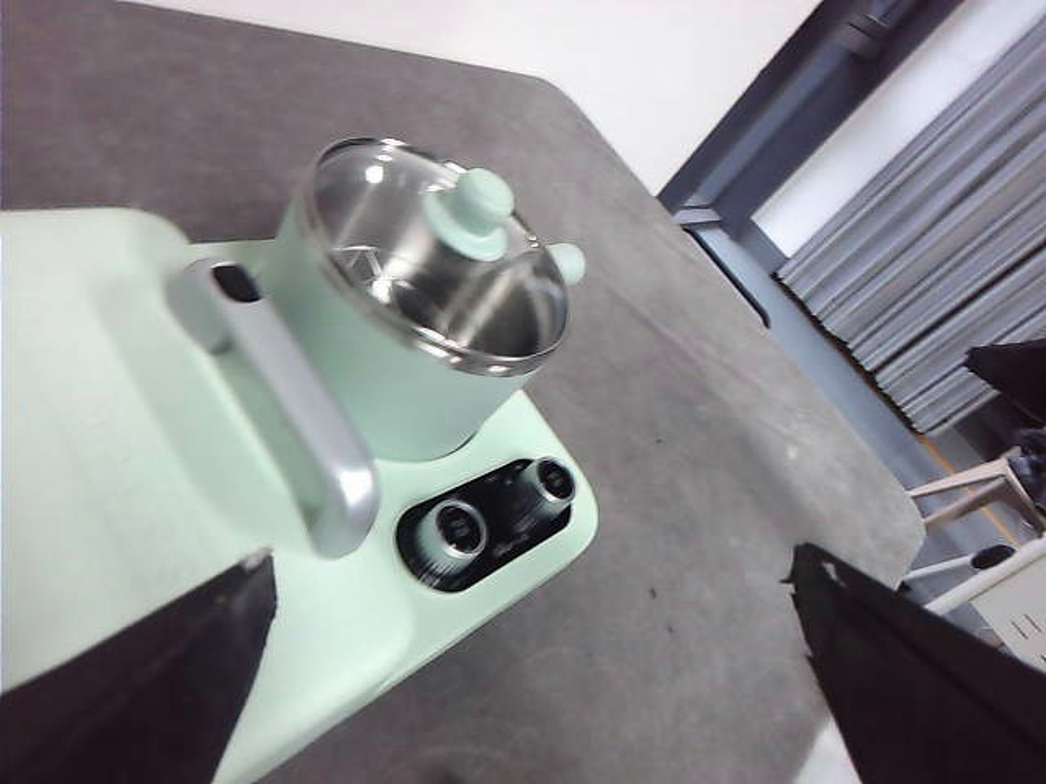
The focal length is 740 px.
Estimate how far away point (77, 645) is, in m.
0.24
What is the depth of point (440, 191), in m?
0.37
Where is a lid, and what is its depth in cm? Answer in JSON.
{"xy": [422, 237], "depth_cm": 39.1}
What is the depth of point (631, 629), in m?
0.51
